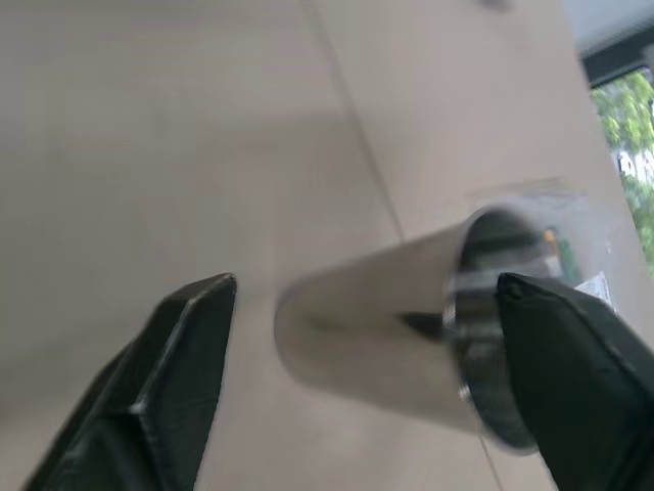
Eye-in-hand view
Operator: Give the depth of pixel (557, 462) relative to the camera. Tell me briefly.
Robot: The estimated depth of pixel (557, 462) from the camera is 7.2 centimeters.
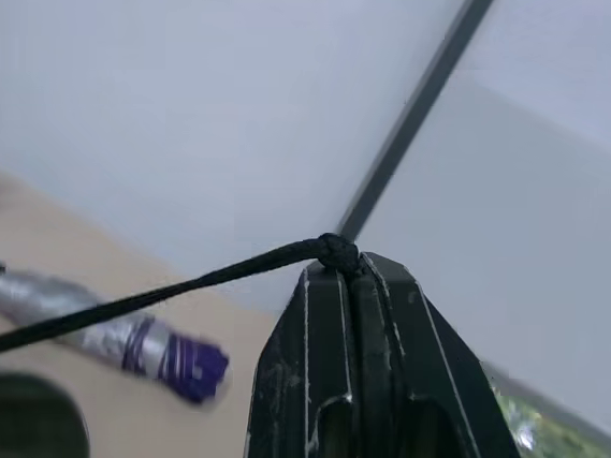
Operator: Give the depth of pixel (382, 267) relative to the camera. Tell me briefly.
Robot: The estimated depth of pixel (382, 267) from the camera is 8.3 centimeters.
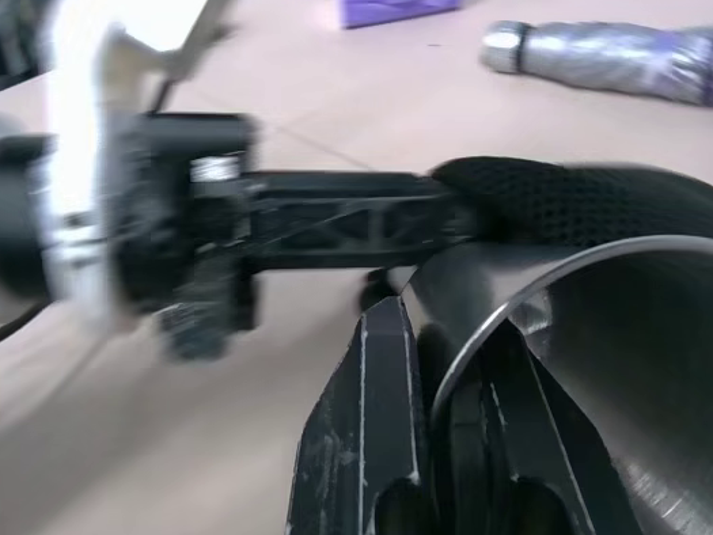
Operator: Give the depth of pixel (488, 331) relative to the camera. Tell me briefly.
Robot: The estimated depth of pixel (488, 331) from the camera is 6.6 centimeters.
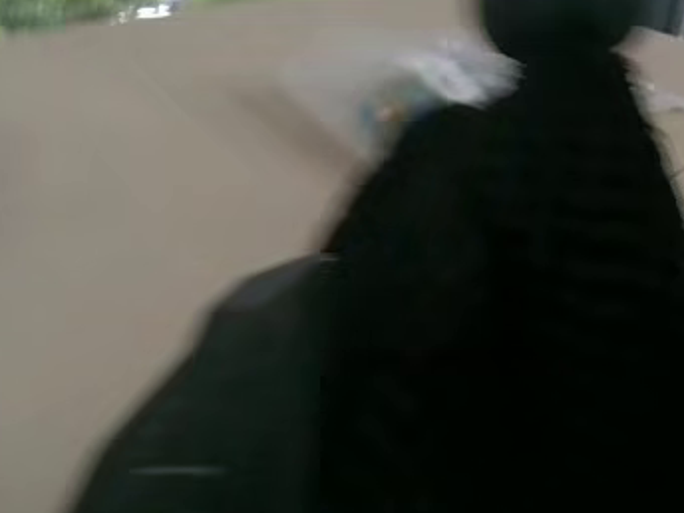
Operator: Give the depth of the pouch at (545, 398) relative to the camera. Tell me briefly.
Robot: The estimated depth of the pouch at (545, 398) from the camera is 8.8 centimeters.
